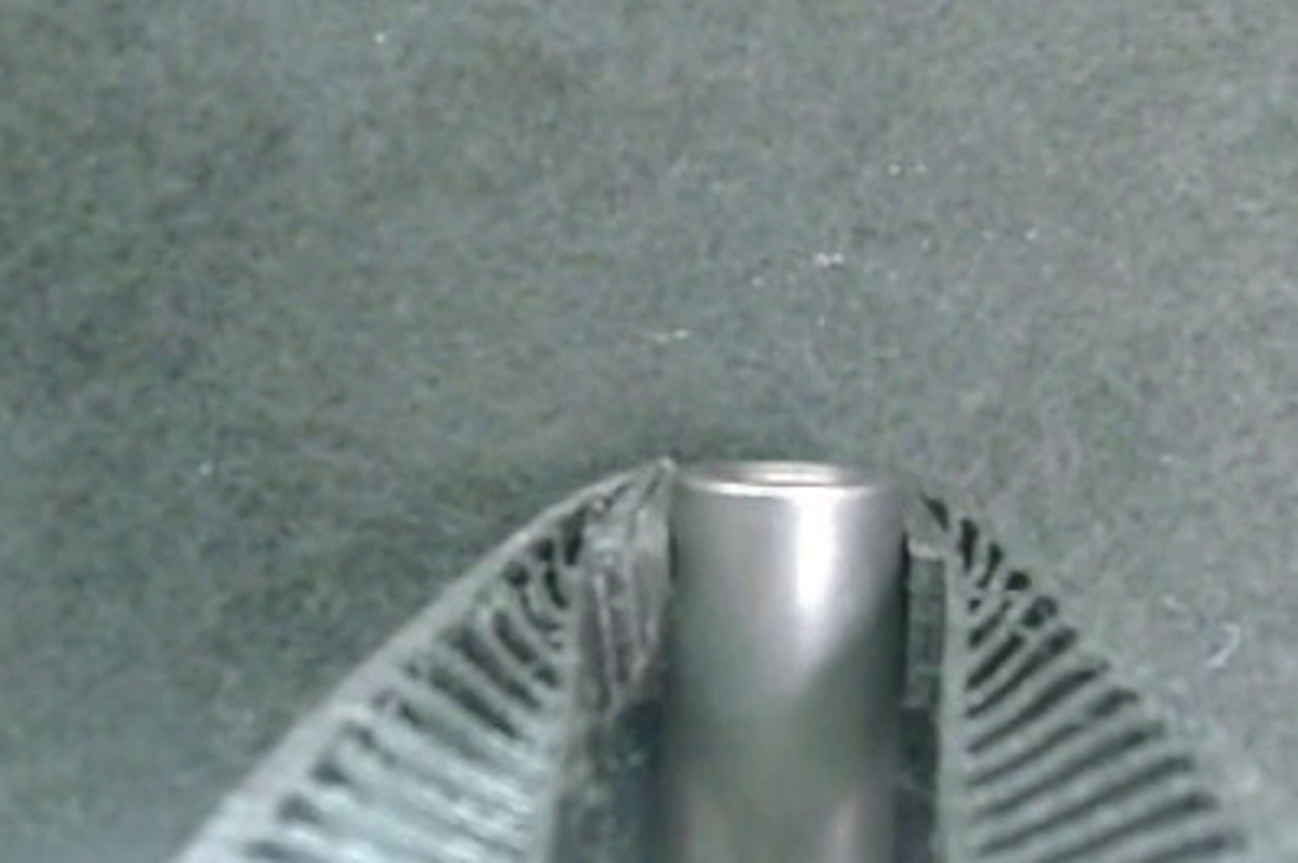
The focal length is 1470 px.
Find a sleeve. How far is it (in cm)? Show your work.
Pixel: (783, 731)
Edge pixels: (666, 712), (893, 719)
Apparent size = sqrt((893 - 666)^2 + (719 - 712)^2) = 227 px
Actual size ≈ 1.7 cm
Distance from the camera = focal length * actual size / apparent size = 1470 * 1.7 / 227 = 11.0 cm
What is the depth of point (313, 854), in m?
0.084
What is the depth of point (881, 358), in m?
0.131
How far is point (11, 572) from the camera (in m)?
0.135
